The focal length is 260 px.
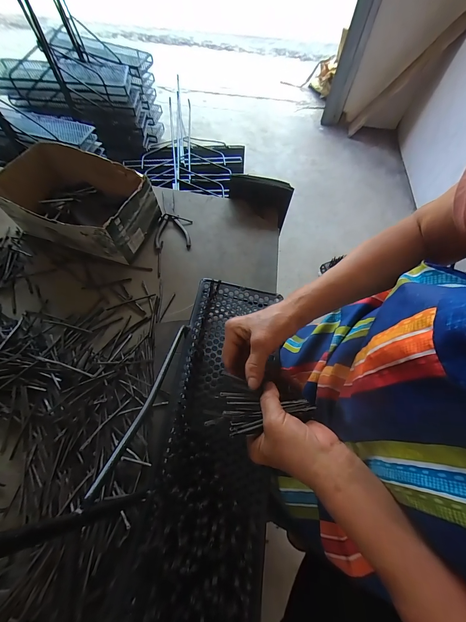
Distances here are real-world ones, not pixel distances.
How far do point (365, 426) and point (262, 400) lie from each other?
112 millimetres

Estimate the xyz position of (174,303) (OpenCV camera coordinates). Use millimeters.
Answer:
(-118, -16, 526)

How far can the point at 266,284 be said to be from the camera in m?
0.562

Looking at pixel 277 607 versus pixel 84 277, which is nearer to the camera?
pixel 84 277

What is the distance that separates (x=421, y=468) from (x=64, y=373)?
1.635 feet

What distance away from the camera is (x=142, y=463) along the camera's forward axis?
38.2 cm

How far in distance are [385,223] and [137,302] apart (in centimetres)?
149.9

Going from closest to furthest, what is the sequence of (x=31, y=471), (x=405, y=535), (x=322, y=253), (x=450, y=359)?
(x=450, y=359), (x=405, y=535), (x=31, y=471), (x=322, y=253)

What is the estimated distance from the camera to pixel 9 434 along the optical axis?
0.405 meters

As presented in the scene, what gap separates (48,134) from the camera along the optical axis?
1.202 meters

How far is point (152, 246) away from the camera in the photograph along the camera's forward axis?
0.603 meters

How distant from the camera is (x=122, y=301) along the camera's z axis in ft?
1.713

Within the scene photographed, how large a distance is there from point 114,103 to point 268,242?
4.692 ft

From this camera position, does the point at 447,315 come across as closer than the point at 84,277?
Yes

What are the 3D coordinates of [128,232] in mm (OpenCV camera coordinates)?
(-213, -160, 529)

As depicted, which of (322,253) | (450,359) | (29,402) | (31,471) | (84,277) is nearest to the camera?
(450,359)

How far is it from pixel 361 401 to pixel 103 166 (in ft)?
2.163

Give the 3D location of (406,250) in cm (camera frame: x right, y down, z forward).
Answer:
(21.5, -7.5, 32.2)

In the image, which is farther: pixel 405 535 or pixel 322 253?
pixel 322 253

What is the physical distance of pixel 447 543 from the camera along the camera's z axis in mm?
197

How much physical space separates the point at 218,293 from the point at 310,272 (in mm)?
901

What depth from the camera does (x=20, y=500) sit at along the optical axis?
0.355 m

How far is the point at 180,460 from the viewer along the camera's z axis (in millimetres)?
299
